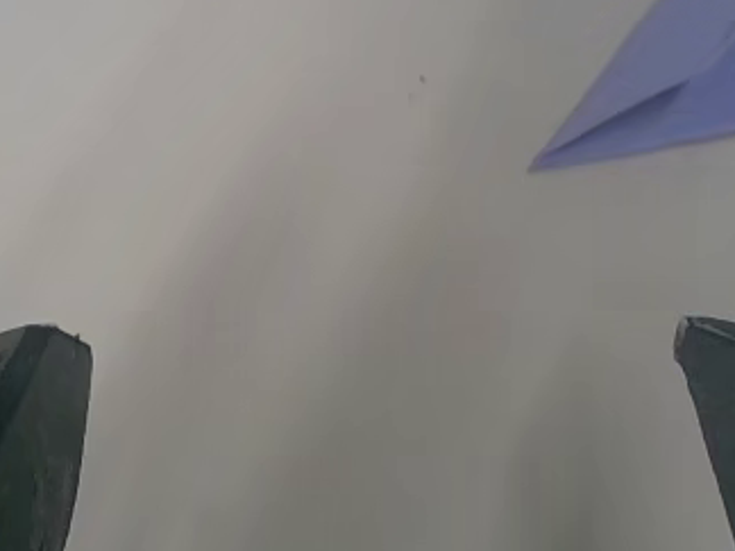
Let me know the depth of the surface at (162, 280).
I'd say 0.180 m.
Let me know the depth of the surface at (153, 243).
I'd say 0.183 m.
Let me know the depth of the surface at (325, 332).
I'd say 0.172 m.
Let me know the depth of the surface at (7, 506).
I'd say 0.071 m.
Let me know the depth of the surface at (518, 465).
I'd say 0.152 m.
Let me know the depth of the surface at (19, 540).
I'd say 0.074 m.
